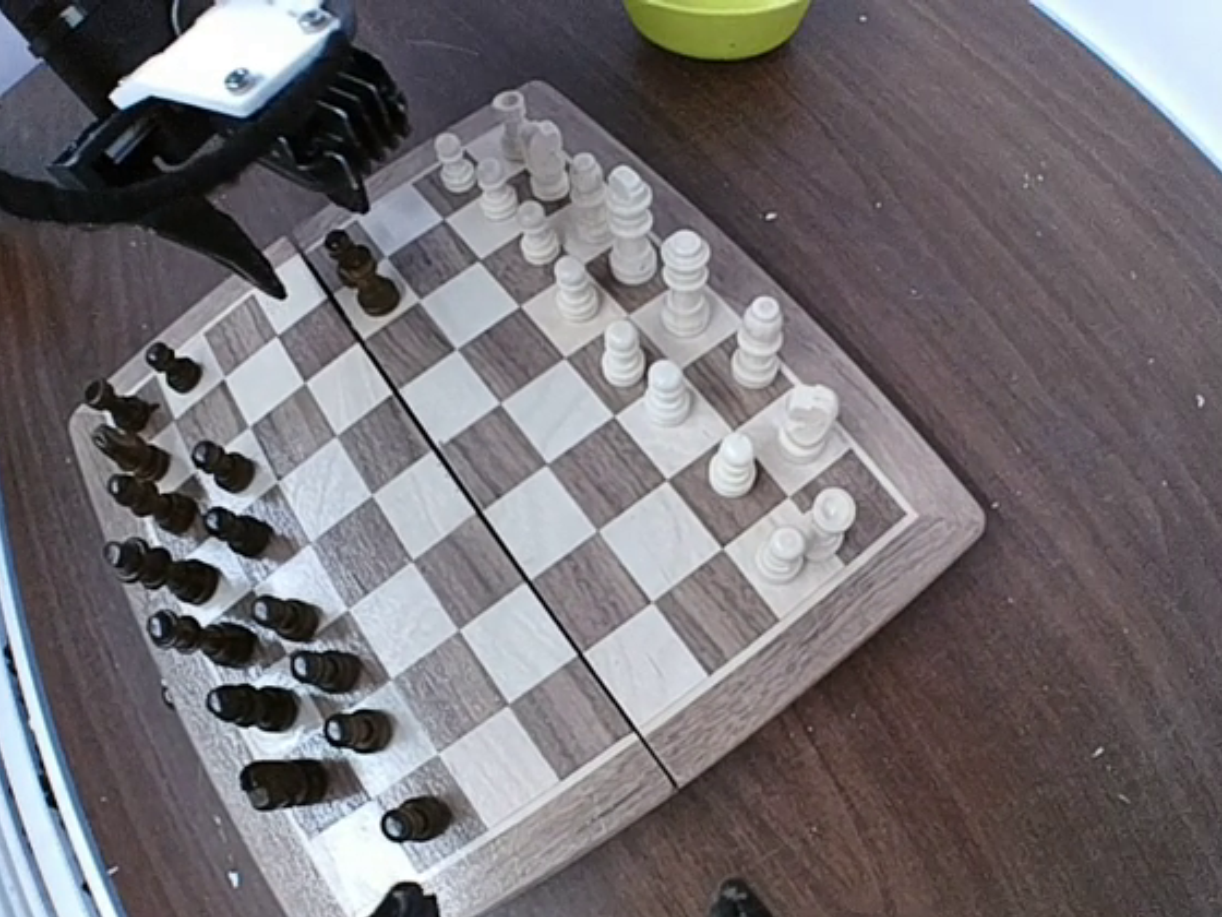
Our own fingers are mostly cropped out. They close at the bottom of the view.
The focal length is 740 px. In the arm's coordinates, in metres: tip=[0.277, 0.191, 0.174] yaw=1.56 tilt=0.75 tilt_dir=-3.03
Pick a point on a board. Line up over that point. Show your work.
Board: pixel (529, 557)
Going straight down, the gripper lands at: (620, 829)
Gap right in the picture ≈ -0.028 m
Gap up in the picture ≈ 0.092 m
Picture right, in the arm's axes = (cos(yaw), sin(yaw)) = (cos(1.56), sin(1.56)) = (0.011, 1.000)
Picture up, in the arm's axes = (-sin(yaw), cos(yaw)) = (-1.000, 0.011)
Move = gap right × picture right + gap up × picture up = -0.028 × (0.011, 1.000) + 0.092 × (-1.000, 0.011) = (-0.092, -0.027) m
Target = tip + move = (0.277, 0.191) + (-0.092, -0.027) = (0.185, 0.164) m
Distance to move = √((-0.092)² + (-0.027)²) = 0.096 m
Lined up before the move (within 0.02 m)? 0.096 ≥ 0.02, so no
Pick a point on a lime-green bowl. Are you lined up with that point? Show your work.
Lime-green bowl: pixel (723, 31)
Going straight down, the gripper lands at: (620, 829)
Gap right in the picture ≈ 0.071 m
Gap up in the picture ≈ 0.341 m
Picture right, in the arm's axes = (cos(yaw), sin(yaw)) = (cos(1.56), sin(1.56)) = (0.011, 1.000)
Picture up, in the arm's axes = (-sin(yaw), cos(yaw)) = (-1.000, 0.011)
Move = gap right × picture right + gap up × picture up = 0.071 × (0.011, 1.000) + 0.341 × (-1.000, 0.011) = (-0.340, 0.075) m
Target = tip + move = (0.277, 0.191) + (-0.340, 0.075) = (-0.063, 0.266) m
Distance to move = √((-0.340)² + 0.075²) = 0.348 m
Lined up (within 0.02 m)? 0.348 ≥ 0.02, so no
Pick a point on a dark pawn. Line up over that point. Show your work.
Dark pawn: pixel (180, 372)
Going straight down, the gripper lands at: (620, 829)
Gap right in the picture ≈ -0.179 m
Gap up in the picture ≈ 0.179 m
Picture right, in the arm's axes = (cos(yaw), sin(yaw)) = (cos(1.56), sin(1.56)) = (0.011, 1.000)
Picture up, in the arm's axes = (-sin(yaw), cos(yaw)) = (-1.000, 0.011)
Move = gap right × picture right + gap up × picture up = -0.179 × (0.011, 1.000) + 0.179 × (-1.000, 0.011) = (-0.181, -0.177) m
Target = tip + move = (0.277, 0.191) + (-0.181, -0.177) = (0.096, 0.014) m
Distance to move = √((-0.181)² + (-0.177)²) = 0.253 m
Lined up before the move (within 0.02 m)? 0.253 ≥ 0.02, so no
